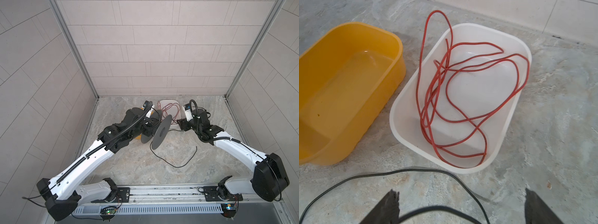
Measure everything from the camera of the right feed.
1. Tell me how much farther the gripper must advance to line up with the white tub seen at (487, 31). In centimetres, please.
28.6 cm
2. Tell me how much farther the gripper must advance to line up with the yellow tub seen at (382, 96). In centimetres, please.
21.2 cm
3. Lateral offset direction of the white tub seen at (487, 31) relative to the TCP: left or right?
right
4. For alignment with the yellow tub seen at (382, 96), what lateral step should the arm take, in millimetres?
left by 130 mm
